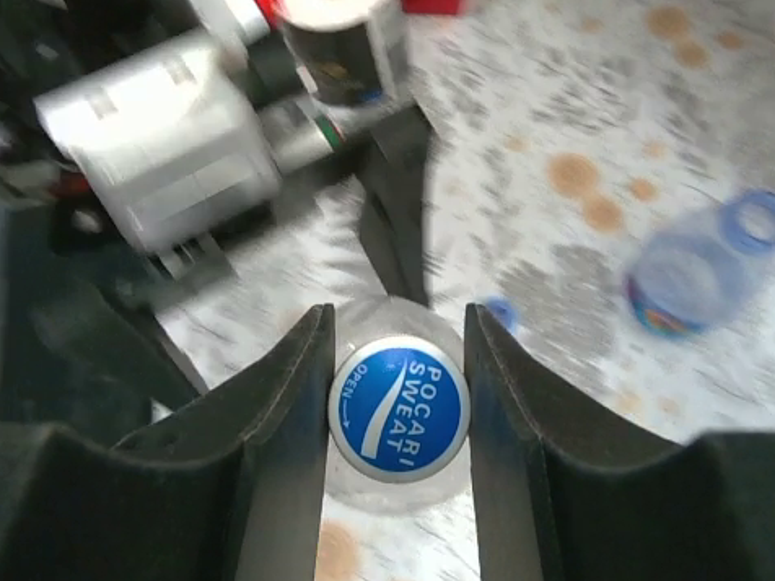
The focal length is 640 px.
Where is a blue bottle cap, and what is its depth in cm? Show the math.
Pixel: (398, 402)
Edge pixels: (398, 336), (398, 482)
Size in the image = 482 − 336 = 146 px
Actual size ≈ 2.7 cm
Distance = focal length × actual size ÷ size in the image = 640 × 2.7 ÷ 146 = 11.8 cm
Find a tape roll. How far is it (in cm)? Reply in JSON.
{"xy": [344, 18], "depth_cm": 46.1}
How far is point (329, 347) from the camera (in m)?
0.125
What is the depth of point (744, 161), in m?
0.496
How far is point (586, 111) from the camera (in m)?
0.529
